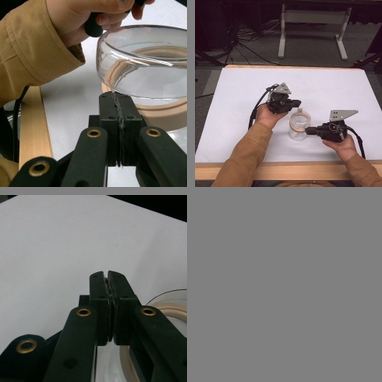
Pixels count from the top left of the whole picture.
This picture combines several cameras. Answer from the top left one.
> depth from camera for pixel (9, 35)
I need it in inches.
7.8 inches
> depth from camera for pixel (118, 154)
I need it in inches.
3.1 inches
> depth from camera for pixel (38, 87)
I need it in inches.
12.9 inches
